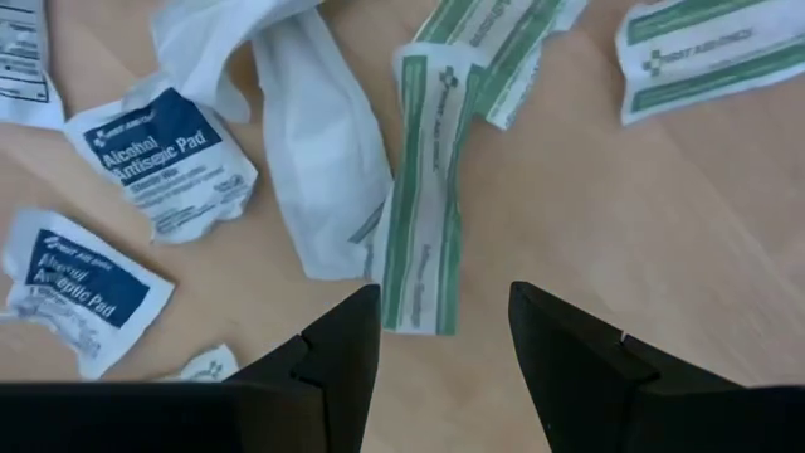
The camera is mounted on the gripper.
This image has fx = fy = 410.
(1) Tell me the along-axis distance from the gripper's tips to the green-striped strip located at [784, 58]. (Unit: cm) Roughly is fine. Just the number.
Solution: 2
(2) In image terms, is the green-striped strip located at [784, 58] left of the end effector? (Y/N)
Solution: N
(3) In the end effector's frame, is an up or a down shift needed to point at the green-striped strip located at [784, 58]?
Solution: up
